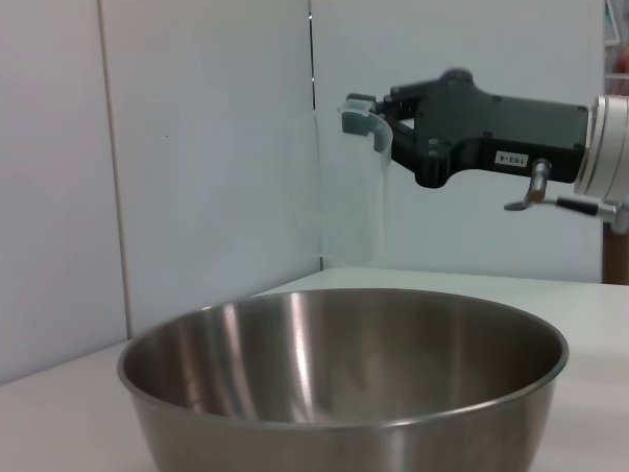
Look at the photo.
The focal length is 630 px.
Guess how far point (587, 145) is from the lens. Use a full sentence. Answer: Measured from the camera, point (587, 145) is 0.382 metres away.
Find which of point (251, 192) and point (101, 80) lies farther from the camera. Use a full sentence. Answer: Looking at point (251, 192) and point (101, 80), the one further back is point (251, 192).
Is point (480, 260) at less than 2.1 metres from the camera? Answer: Yes.
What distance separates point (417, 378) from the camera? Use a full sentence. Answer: Point (417, 378) appears at a camera distance of 0.407 metres.
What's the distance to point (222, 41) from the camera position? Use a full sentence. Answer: Measured from the camera, point (222, 41) is 0.761 metres away.
